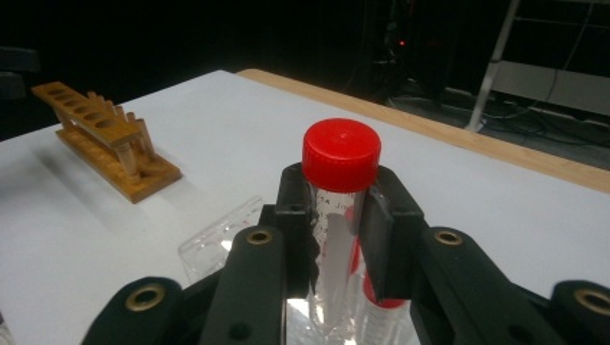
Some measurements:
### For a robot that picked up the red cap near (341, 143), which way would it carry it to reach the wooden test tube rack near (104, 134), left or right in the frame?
left

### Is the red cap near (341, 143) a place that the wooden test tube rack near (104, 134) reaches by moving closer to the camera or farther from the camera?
closer

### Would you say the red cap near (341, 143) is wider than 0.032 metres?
nope

